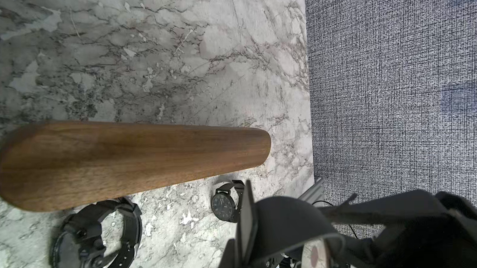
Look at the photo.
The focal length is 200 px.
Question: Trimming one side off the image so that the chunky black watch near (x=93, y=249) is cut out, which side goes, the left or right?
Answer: Left

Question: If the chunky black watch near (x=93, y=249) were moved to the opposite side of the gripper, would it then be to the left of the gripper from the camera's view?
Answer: No

